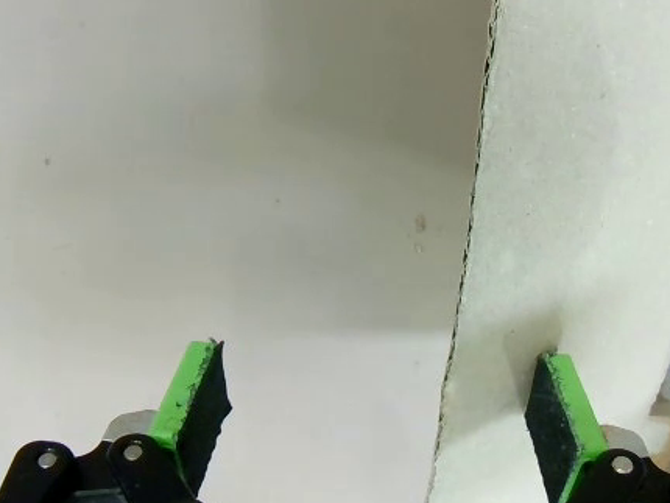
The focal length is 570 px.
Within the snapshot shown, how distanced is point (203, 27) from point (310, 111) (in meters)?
0.063

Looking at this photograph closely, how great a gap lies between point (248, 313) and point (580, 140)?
22.6 centimetres

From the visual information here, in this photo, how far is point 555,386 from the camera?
126mm

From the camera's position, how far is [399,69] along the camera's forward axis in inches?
9.65

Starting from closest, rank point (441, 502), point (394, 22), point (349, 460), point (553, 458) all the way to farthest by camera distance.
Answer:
point (553, 458)
point (441, 502)
point (394, 22)
point (349, 460)

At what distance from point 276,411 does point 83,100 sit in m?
0.215

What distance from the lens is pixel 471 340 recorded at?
12.6 centimetres

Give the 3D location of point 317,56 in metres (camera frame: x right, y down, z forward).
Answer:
(-0.008, -0.087, 0.242)

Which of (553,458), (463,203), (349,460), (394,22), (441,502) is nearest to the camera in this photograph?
(553,458)

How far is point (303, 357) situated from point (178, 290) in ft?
0.266

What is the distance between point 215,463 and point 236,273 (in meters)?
0.157

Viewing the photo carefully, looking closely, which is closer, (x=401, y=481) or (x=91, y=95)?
(x=91, y=95)

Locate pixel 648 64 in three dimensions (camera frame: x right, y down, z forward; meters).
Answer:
(0.072, -0.042, 0.111)

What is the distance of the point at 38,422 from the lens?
35.0 centimetres

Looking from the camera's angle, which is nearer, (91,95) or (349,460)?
(91,95)

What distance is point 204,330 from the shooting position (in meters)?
0.312

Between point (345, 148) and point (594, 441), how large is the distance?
0.616ft

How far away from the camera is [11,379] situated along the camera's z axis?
0.330 meters

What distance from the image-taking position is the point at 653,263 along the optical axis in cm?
14.1

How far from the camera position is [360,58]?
243mm

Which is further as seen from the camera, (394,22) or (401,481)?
(401,481)

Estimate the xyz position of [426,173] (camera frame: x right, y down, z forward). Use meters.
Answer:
(0.044, -0.038, 0.271)

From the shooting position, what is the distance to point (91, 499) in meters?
0.092
